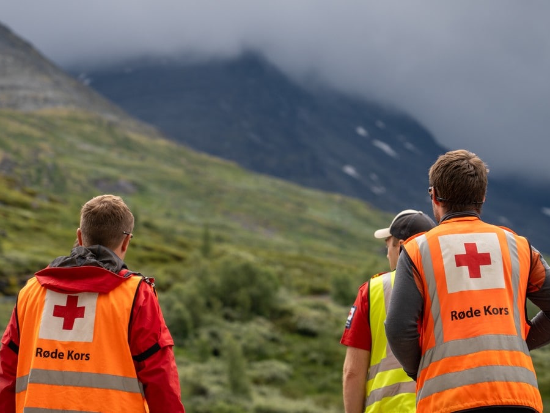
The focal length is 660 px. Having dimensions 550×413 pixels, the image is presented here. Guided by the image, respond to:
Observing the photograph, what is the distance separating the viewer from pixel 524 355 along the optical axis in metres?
3.77

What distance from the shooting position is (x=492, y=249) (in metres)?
3.92

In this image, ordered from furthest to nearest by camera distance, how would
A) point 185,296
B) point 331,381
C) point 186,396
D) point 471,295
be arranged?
point 185,296 → point 331,381 → point 186,396 → point 471,295

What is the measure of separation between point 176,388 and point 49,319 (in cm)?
93

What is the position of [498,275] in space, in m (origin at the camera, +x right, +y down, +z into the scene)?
(1.31, 0.40, 3.88)

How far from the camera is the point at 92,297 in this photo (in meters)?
4.26

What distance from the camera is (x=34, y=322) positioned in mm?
4356

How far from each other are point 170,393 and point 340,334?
128ft

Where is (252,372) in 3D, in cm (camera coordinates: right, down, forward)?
(-117, 849, 3387)

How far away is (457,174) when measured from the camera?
403 cm

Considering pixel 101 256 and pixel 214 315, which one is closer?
pixel 101 256

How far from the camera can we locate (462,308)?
12.5 ft

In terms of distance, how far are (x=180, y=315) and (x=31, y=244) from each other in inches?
1504

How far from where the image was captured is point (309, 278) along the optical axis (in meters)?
76.7

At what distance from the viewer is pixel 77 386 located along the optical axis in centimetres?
418

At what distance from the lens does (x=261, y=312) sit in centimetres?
4584

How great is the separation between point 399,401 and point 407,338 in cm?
93

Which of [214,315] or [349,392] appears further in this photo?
[214,315]

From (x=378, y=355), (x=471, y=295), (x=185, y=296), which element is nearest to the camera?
(x=471, y=295)

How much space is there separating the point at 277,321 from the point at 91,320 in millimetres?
41470

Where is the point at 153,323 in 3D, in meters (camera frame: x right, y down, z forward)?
(-0.78, 0.75, 4.25)

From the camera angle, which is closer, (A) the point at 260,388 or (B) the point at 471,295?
(B) the point at 471,295

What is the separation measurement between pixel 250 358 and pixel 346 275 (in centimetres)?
2237
